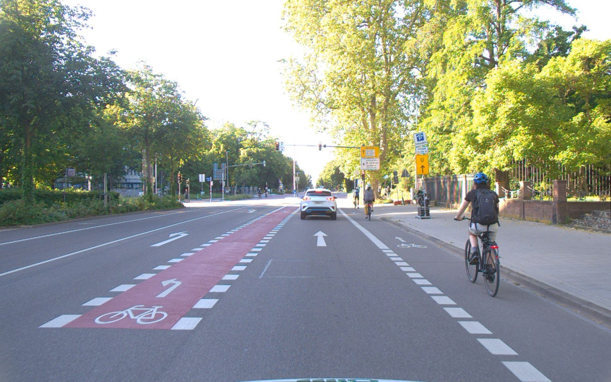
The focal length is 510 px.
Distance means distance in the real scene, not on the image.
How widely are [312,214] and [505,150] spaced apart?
953 cm

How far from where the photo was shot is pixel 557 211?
693 inches

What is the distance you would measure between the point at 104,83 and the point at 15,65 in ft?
14.4

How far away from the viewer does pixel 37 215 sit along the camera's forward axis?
24090 mm

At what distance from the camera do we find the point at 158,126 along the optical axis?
127 feet

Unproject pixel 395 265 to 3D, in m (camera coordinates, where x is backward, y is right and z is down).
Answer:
(-10.12, 1.67, 1.46)

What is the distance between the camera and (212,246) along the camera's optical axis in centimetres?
1328

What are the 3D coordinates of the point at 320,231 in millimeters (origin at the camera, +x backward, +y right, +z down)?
(-17674, 350, 1428)

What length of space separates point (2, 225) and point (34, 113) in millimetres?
5013

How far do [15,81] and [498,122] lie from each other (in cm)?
1961

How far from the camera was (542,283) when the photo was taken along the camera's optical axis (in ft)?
26.0

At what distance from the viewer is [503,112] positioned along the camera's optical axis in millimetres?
20157

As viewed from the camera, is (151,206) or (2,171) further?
(151,206)

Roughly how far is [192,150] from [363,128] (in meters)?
17.2

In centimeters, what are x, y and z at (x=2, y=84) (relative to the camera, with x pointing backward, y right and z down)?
(-2047, -1226, -393)

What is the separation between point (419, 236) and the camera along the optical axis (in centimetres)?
1627

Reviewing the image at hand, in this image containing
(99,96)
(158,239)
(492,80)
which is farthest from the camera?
(99,96)

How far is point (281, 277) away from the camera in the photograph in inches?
342

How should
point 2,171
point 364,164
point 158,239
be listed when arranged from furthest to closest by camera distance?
1. point 364,164
2. point 2,171
3. point 158,239

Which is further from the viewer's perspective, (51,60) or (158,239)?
(51,60)

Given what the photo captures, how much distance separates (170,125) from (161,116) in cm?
251

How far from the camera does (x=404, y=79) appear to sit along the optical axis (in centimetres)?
4759

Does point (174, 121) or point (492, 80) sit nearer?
point (492, 80)
